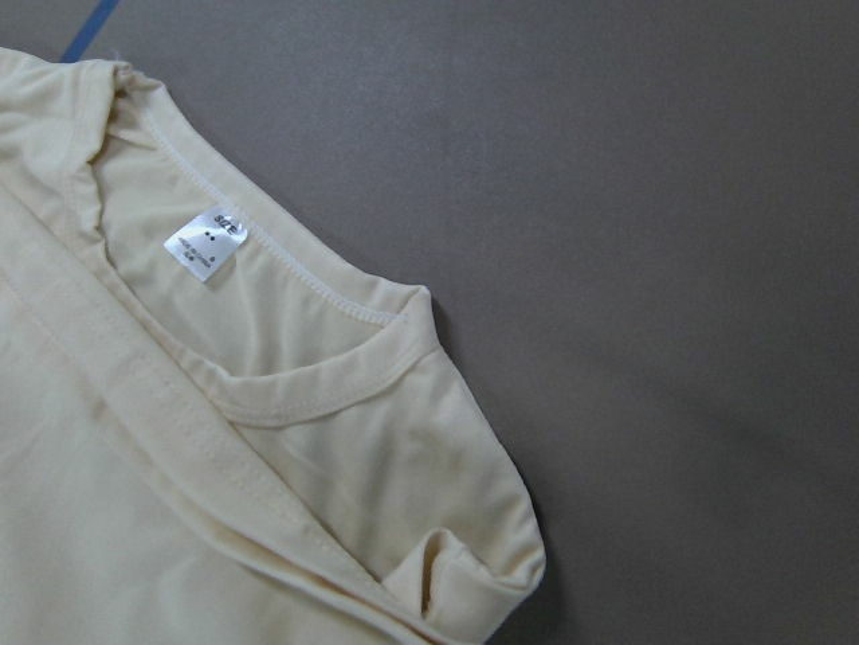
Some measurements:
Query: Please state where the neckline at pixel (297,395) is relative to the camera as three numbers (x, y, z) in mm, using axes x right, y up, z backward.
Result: (-45, -25, -209)
